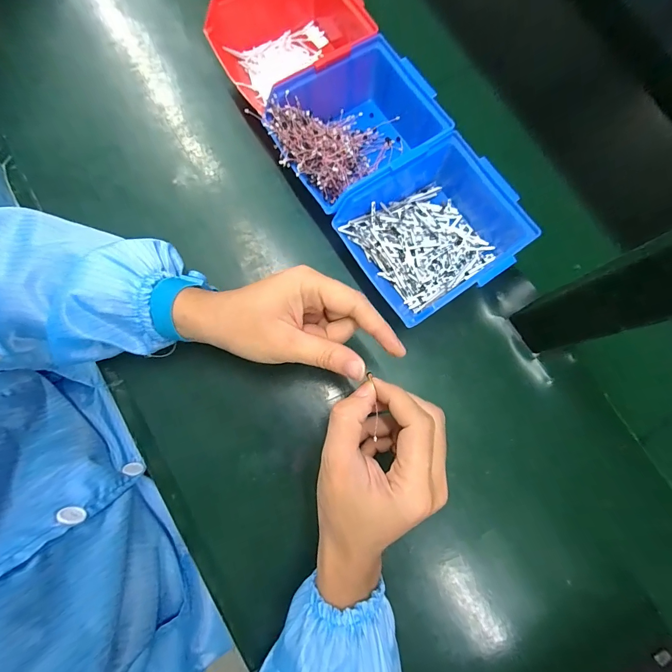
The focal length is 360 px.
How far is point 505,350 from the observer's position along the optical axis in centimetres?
34.6

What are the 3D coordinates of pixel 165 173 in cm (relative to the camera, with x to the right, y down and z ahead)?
(-17.5, -16.7, 36.5)

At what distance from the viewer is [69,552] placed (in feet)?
0.871

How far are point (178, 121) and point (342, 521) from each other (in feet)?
1.366

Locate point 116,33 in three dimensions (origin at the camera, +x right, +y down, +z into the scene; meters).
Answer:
(-0.249, -0.342, 0.402)

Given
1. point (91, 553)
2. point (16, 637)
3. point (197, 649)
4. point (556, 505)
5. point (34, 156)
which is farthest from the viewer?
point (197, 649)

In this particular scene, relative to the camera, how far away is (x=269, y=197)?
370mm

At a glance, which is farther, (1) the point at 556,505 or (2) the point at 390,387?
(1) the point at 556,505

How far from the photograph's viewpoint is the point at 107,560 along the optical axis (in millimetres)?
283

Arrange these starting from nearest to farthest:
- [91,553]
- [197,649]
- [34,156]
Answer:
[91,553] < [34,156] < [197,649]

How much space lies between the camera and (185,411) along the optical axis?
1.051ft

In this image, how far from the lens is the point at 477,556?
31.2cm

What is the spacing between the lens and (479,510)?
316 millimetres

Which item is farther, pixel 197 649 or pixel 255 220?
pixel 197 649

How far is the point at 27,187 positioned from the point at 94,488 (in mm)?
304

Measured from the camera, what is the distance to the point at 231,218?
0.365m

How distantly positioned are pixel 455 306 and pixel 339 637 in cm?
27.5

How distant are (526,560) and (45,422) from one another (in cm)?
46.5

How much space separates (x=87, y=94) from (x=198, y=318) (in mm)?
332

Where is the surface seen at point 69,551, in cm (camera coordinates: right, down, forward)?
(-19.9, 16.1, 26.6)

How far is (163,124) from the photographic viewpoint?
14.93 inches

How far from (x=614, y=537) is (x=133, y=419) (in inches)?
17.21
